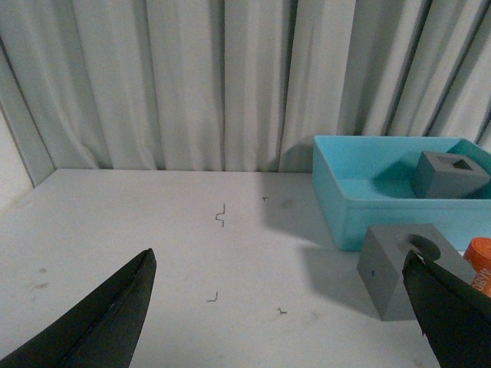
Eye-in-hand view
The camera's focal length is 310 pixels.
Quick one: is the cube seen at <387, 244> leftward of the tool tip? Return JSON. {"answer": false}
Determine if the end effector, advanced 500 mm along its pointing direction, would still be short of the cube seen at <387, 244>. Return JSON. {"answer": false}
